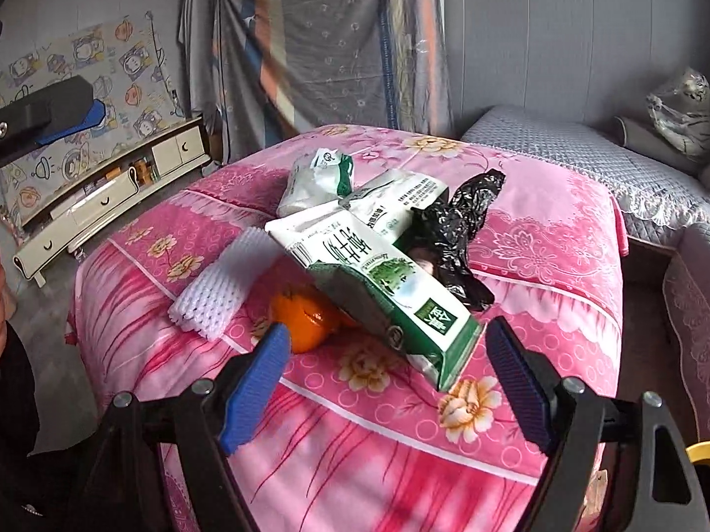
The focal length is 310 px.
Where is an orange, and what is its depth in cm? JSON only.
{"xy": [303, 319], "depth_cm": 21.8}
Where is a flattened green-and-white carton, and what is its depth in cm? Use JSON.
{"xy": [388, 294], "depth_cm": 20.4}
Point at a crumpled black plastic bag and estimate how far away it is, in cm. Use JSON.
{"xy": [457, 230], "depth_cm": 27.7}
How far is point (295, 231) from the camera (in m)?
0.21
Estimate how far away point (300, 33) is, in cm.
138.5
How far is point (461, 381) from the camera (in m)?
0.20
